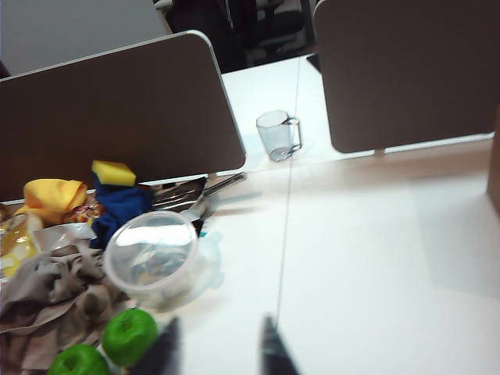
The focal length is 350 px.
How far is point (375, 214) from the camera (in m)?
0.674
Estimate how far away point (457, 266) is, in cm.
54.8
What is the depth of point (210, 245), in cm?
72.6
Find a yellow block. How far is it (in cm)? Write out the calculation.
Position in the image: (113, 171)
Endpoints: (93, 171), (135, 176)
Size in pixels = √((135 - 93)² + (176 - 171)²) = 42 px
Actual size ≈ 9.4 cm
Depth = focal length · actual size / size in pixels = 350 · 9.4 / 42 = 78.3 cm
